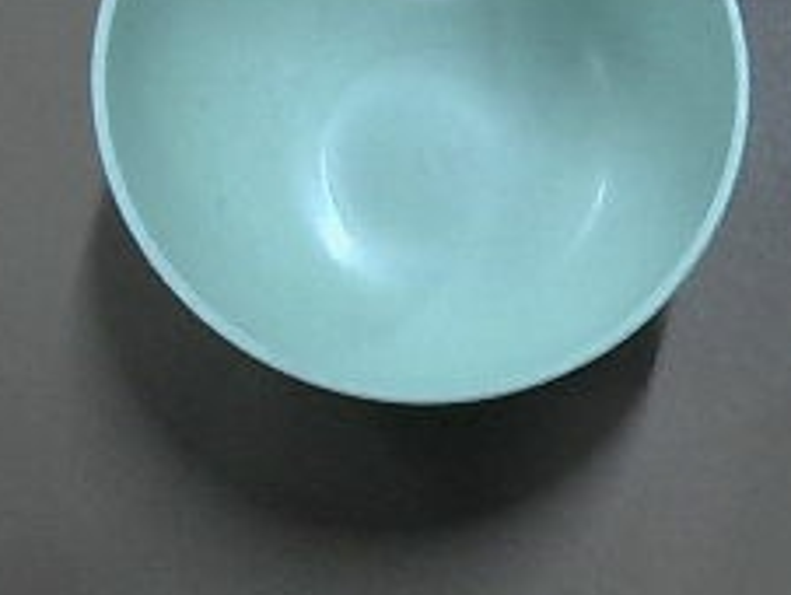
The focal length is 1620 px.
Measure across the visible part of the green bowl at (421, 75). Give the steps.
True size ≈ 13.4 cm
Edges: (96, 84), (747, 84)
Size in pixels = 747 - 96 = 651 px
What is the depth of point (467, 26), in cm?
37.9
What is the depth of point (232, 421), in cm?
38.0
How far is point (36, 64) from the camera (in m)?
0.385
